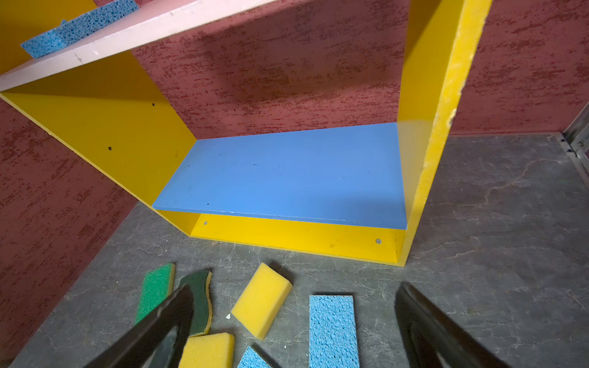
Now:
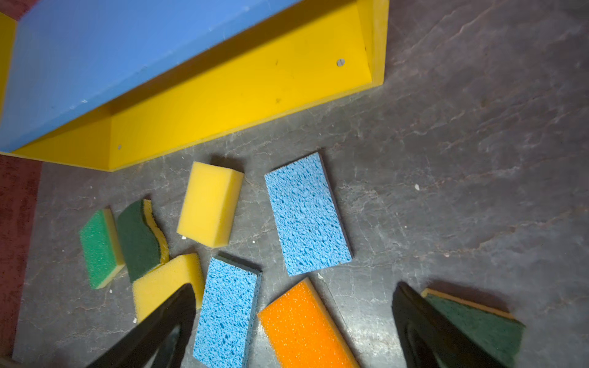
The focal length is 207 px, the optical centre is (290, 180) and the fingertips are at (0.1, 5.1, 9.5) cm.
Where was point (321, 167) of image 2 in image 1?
[353, 308]
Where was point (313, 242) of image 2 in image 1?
out of view
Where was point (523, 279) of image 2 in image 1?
out of view
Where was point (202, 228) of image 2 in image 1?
[252, 318]
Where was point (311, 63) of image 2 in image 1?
[359, 232]
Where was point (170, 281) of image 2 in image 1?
[210, 353]
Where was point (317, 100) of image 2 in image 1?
[358, 257]
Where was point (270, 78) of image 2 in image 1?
[329, 228]
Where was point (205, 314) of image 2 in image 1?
out of view
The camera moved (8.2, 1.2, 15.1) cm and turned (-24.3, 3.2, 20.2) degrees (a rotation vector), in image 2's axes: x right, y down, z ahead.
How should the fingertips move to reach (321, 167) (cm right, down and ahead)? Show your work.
Match in image 1: (353, 308)
Lens distortion: small, but non-square pixels can throw off triangulation
Depth ≈ 24.2 cm
Right of the camera = (x − centre x) × depth ÷ focal length = (321 − 290) × 24.2 ÷ 207 = 3.6 cm
Down from the camera = (y − centre y) × depth ÷ focal length = (167 − 180) × 24.2 ÷ 207 = -1.5 cm
From the fingertips = (right, down, depth) − fingertips = (3.6, -1.5, 24.2) − (0.1, 5.1, 9.5) = (3.5, -6.6, 14.7) cm
Between the fingers? no
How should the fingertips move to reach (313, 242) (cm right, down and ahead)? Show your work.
Match in image 1: out of view, so can't triangulate
Depth ≈ 23.4 cm
Right of the camera ≈ 2.6 cm
Down from the camera ≈ 6.5 cm
From the fingertips = (right, down, depth) − fingertips = (2.6, 6.5, 23.4) − (0.1, 5.1, 9.5) = (2.5, 1.4, 13.9) cm
Between the fingers? no
